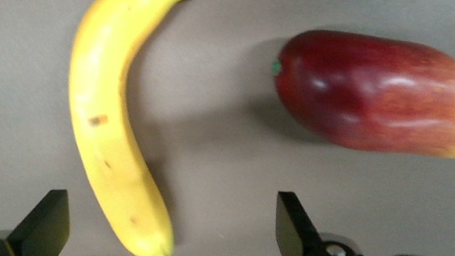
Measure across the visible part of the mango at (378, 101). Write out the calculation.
Physical span ≈ 6.1 cm
Opposite edges: (373, 150), (385, 38)
Span in pixels = √((385 − 373)² + (150 − 38)²) = 113 px
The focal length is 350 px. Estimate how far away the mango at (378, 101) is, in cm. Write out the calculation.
Distance = focal length × physical span ÷ span in pixels = 350 × 6.1 ÷ 113 = 18.9 cm
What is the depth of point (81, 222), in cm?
25.5
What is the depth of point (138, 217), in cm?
21.4
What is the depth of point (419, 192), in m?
0.237
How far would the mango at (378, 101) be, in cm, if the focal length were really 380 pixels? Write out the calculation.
Distance = focal length × physical span ÷ span in pixels = 380 × 6.1 ÷ 113 = 20.5 cm
